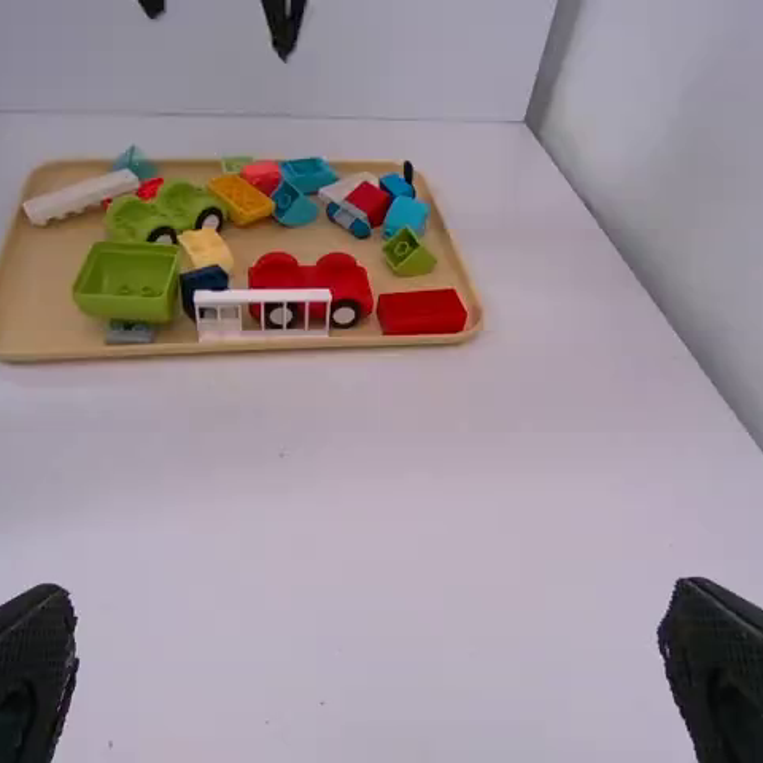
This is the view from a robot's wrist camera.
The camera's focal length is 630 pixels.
- Hauling the red car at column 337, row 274 over to the yellow block at column 202, row 245, which side of the red car is the trailing side, left or right?
= right
- To drag the green block at column 129, row 282 away from the red car, should I pull it rightward in the picture?
= no
- If the photo were flipped horizontally, which side would the green block at column 129, row 282 be on, left or right?
= right
